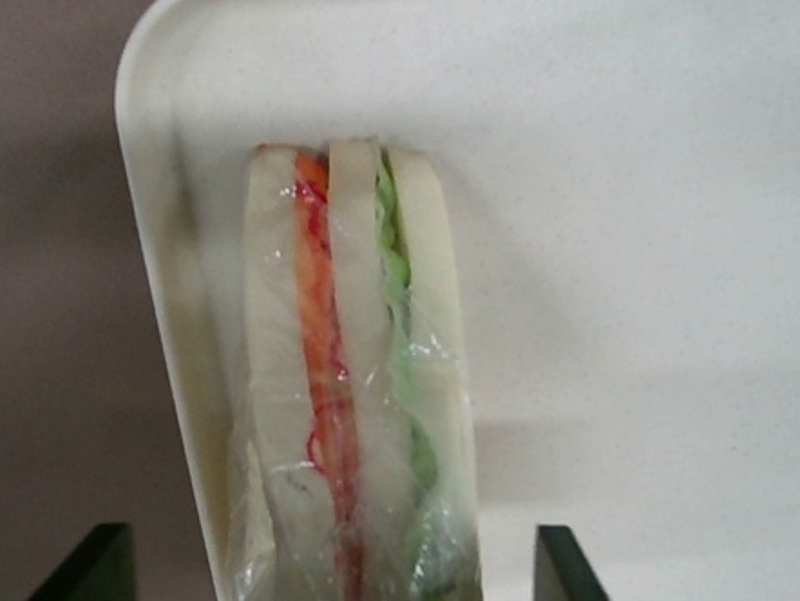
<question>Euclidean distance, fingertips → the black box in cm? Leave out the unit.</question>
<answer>not found</answer>
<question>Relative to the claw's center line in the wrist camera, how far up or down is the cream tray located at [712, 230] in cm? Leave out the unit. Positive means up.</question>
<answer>6.9</answer>
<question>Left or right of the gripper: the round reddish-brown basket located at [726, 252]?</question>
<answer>not in frame</answer>
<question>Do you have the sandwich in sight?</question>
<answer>yes</answer>
